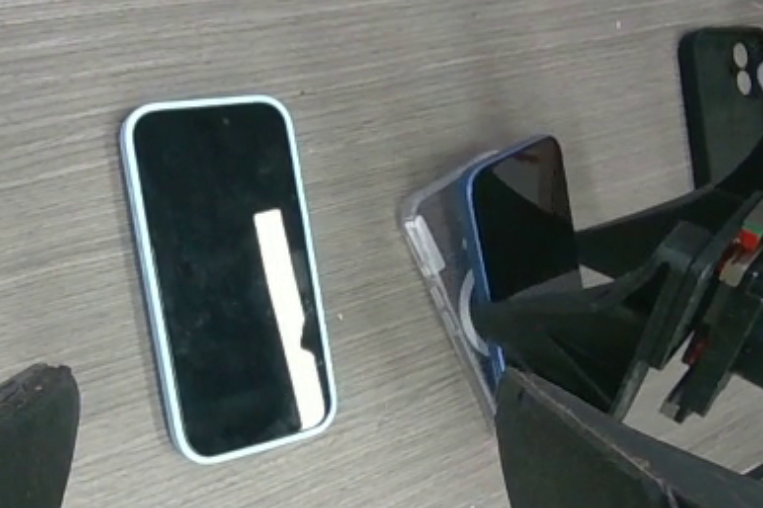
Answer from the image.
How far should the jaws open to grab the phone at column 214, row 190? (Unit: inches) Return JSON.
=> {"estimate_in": 3.0}
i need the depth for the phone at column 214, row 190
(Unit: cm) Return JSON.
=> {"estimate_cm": 32.7}
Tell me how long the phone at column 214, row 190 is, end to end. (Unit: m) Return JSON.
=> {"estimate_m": 0.150}
